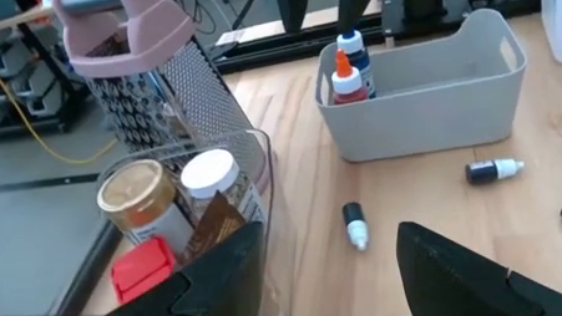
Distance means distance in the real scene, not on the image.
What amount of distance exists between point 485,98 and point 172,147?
0.924ft

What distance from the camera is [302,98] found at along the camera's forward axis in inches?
22.22

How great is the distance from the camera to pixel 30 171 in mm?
2555

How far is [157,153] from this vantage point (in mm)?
386

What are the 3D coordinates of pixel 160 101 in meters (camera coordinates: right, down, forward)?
(-0.107, -0.050, 0.363)

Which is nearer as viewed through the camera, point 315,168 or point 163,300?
point 163,300

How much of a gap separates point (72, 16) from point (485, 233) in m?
0.407

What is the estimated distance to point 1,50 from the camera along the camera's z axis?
98.43 inches

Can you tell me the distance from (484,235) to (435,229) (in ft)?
0.126

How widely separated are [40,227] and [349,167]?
2113 mm

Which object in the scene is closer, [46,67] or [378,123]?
[378,123]

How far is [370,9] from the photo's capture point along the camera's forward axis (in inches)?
27.08

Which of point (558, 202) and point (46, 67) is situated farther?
point (46, 67)

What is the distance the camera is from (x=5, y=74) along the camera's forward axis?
2540 mm

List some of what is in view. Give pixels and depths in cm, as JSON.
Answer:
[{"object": "pinkish-topped grater", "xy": [145, 57], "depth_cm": 33.3}]

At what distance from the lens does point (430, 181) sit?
38.1cm

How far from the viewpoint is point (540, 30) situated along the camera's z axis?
50.7 cm

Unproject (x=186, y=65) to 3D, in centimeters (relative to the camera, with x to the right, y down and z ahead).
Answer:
(-8.4, -8.2, 36.5)
